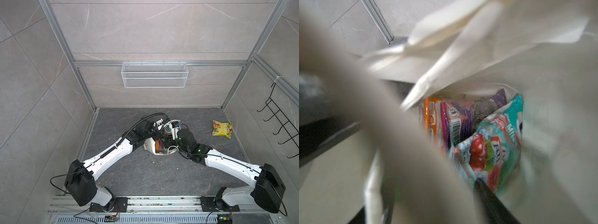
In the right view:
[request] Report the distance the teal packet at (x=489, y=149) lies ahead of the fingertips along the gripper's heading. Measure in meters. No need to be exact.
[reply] 0.05 m
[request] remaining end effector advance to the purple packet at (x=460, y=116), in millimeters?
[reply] 85 mm
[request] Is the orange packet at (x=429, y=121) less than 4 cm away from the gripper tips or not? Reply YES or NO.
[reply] NO
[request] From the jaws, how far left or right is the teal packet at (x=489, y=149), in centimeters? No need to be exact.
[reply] right 6 cm
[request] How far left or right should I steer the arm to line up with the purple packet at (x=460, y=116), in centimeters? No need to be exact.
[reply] right 3 cm
